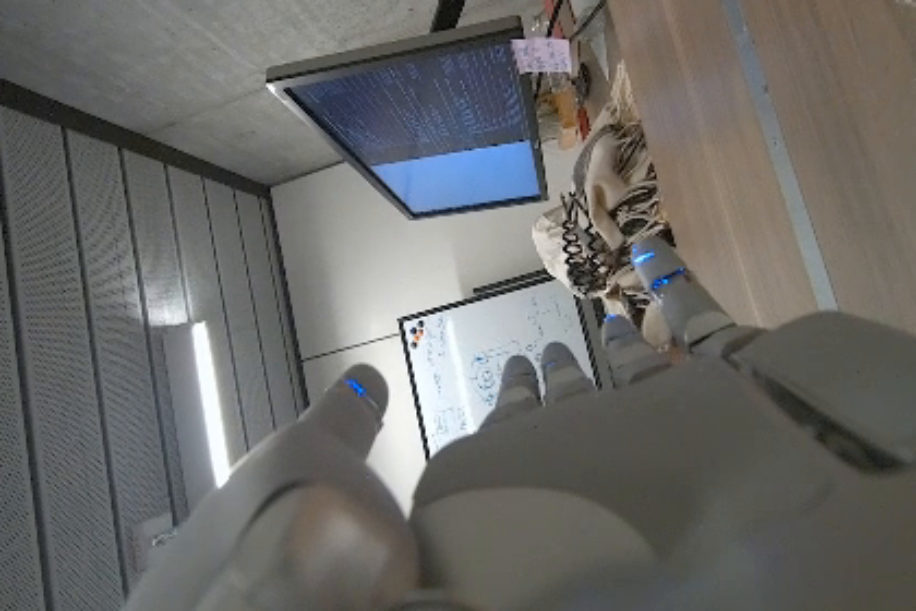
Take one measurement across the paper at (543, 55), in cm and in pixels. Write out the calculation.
Real size ≈ 7.5 cm
Endpoints: (515, 55), (570, 55)
Size in pixels = 570 − 515 = 55 px
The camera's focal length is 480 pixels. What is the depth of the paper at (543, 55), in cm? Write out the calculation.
Depth = focal length × real size ÷ size in pixels = 480 × 7.5 ÷ 55 = 65.5 cm
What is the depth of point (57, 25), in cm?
122.9
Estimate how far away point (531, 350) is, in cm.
201.6
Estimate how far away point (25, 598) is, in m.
1.16
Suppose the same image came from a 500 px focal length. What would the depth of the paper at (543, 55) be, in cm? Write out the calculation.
Depth = focal length × real size ÷ size in pixels = 500 × 7.5 ÷ 55 = 68.2 cm
